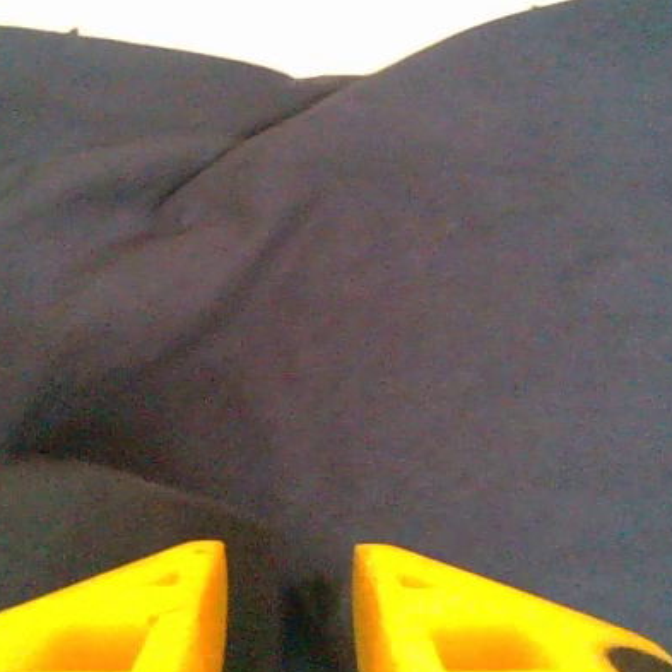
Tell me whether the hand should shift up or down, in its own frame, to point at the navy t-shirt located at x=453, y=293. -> Down.
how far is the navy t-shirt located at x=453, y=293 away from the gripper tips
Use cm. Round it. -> 16 cm.
